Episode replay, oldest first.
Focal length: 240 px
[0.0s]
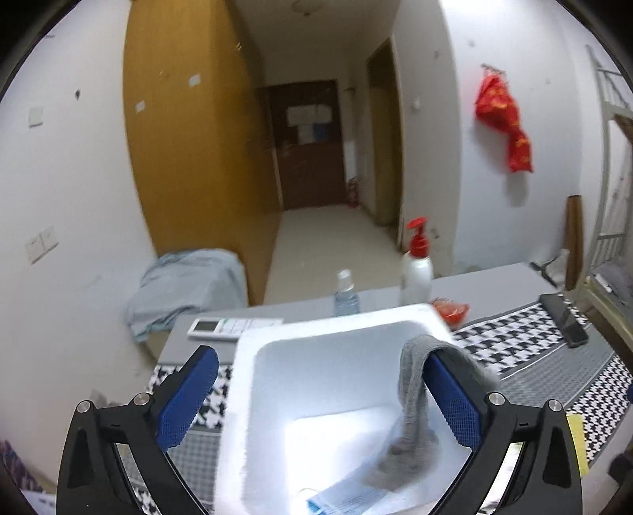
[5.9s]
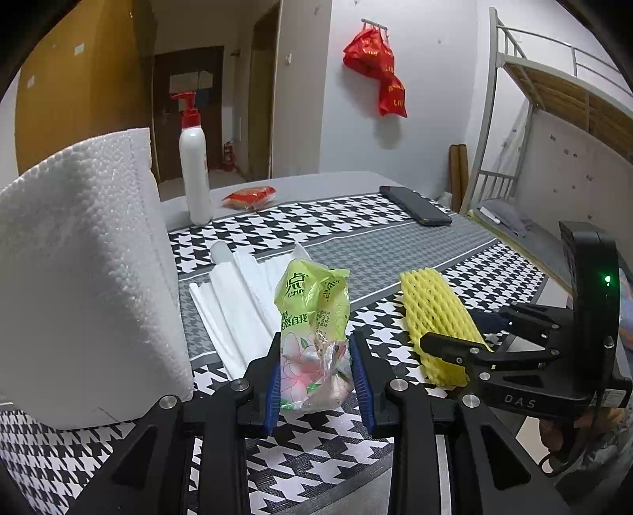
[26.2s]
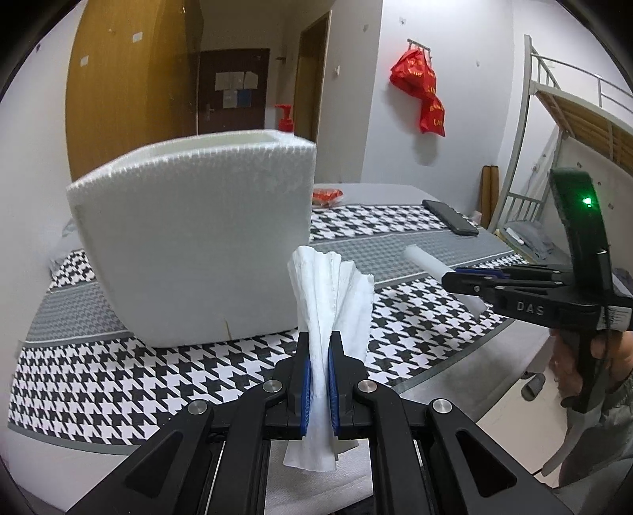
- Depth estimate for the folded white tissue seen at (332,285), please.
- 13.6 cm
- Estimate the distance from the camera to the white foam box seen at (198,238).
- 14.0 cm
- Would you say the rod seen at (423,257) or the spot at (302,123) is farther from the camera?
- the spot at (302,123)
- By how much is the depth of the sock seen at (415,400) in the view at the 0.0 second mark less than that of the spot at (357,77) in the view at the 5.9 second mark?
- 96.2 cm
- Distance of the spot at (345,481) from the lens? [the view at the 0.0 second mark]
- 18.7 cm
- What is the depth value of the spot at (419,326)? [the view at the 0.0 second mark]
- 19.0 cm
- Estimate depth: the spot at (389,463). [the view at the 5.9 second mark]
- 11.4 cm
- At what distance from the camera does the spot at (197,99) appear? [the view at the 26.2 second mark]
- 253.9 cm
